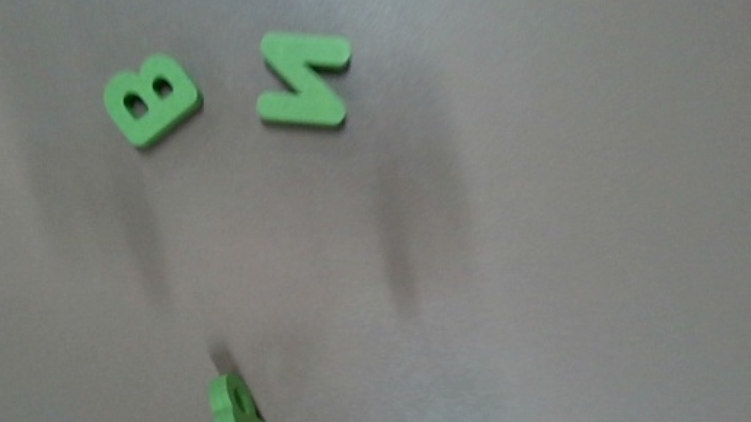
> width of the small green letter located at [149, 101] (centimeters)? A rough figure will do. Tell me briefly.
About 3 centimetres, judging by the image.
